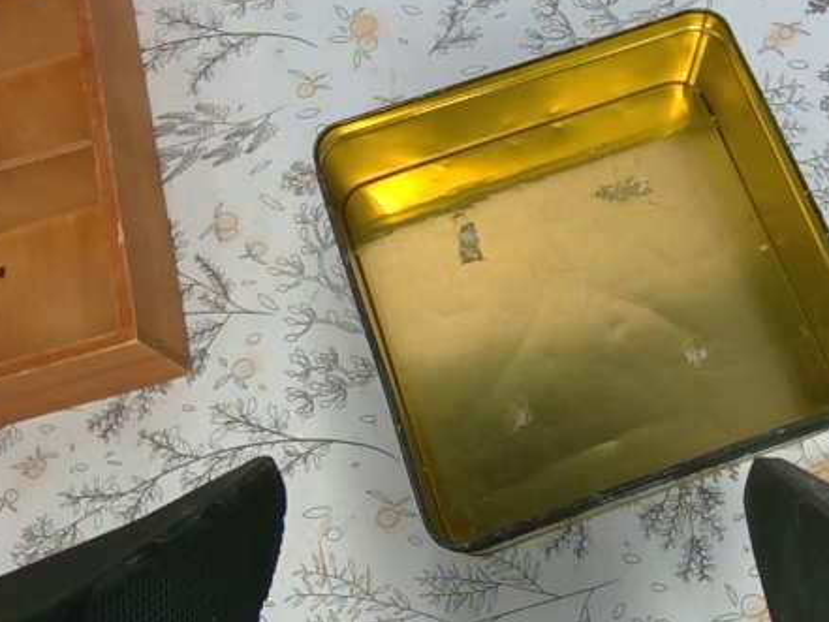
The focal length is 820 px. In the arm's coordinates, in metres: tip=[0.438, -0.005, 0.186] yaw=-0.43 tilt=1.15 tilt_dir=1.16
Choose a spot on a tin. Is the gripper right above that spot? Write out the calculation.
Tin: pixel (523, 108)
Where the gripper would land: (535, 538)
Gap right in the picture ≈ -0.004 m
Gap up in the picture ≈ 0.177 m
Picture right, in the arm's axes = (cos(yaw), sin(yaw)) = (cos(-0.43), sin(-0.43)) = (0.909, -0.417)
Picture up, in the arm's axes = (-sin(yaw), cos(yaw)) = (0.417, 0.909)
Move = gap right * picture right + gap up * picture up = -0.004 * (0.909, -0.417) + 0.177 * (0.417, 0.909) = (0.070, 0.163) m
Goal = tip + move = (0.438, -0.005) + (0.070, 0.163) = (0.508, 0.158) m
Length of the move = sqrt(0.070^2 + 0.163^2) = 0.177 m
Lined up (within 0.02 m)? 0.177 >= 0.02, so no
